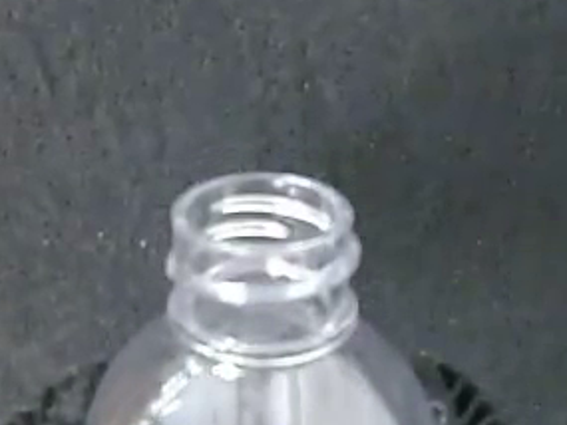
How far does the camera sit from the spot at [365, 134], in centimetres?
About 17.9 centimetres.
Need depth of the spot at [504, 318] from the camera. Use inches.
That's 7.0 inches.
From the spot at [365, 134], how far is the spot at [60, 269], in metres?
That's roughly 0.067 metres.
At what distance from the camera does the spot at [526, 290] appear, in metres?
Roughly 0.177 metres from the viewpoint.
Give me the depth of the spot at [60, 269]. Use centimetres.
18.0 centimetres from the camera.
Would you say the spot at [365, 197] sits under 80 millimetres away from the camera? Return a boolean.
false
